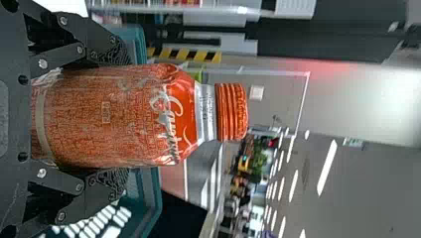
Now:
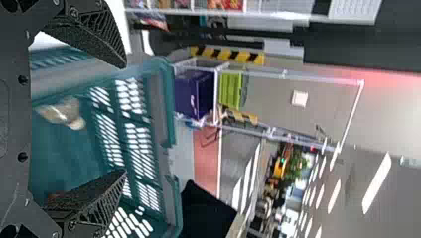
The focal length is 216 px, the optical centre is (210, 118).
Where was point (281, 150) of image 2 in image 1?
[242, 149]
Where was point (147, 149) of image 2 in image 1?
hidden
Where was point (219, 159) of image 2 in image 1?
[185, 164]
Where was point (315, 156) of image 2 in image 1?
[273, 151]
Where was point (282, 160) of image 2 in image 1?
[244, 158]
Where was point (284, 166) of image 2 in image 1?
[247, 163]
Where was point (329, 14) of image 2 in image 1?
[275, 9]
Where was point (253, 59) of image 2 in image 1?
[211, 58]
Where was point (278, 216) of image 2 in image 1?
[245, 213]
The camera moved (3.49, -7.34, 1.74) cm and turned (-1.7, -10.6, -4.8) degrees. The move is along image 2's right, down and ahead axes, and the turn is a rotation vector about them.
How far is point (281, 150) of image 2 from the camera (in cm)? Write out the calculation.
In image 1: (242, 149)
Lens distortion: small
With the camera's turn undone = (242, 149) rotated by (1.7, 10.6, 4.8) degrees = (282, 148)
Shift in y = 148 - 150 = -2 px, too small to triangulate
Estimated depth ≈ 793.5 cm
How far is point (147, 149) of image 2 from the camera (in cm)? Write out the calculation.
In image 1: hidden, so can't triangulate
Estimated depth ≈ 46.0 cm
